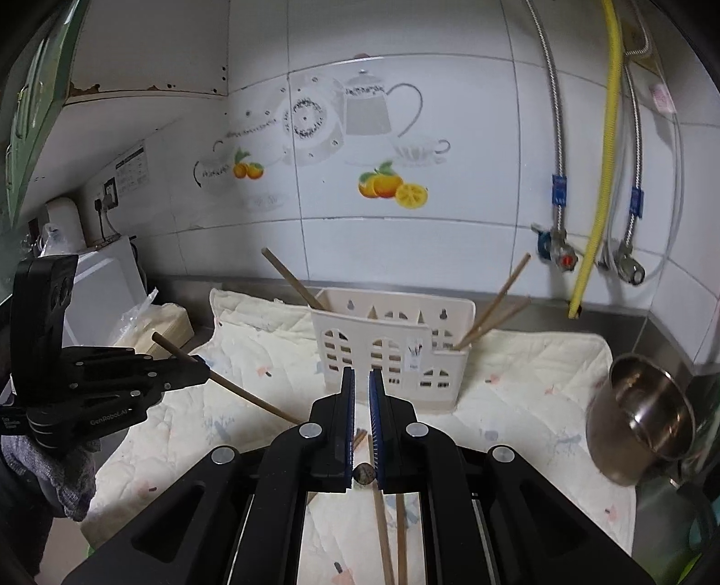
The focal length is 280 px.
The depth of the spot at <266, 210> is 44.8 centimeters.
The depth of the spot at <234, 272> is 52.9 centimeters.
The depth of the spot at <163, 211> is 51.2 centimeters.
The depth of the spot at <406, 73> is 29.6 centimeters.
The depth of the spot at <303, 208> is 43.0 centimeters.
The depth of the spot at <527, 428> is 29.4 centimeters.
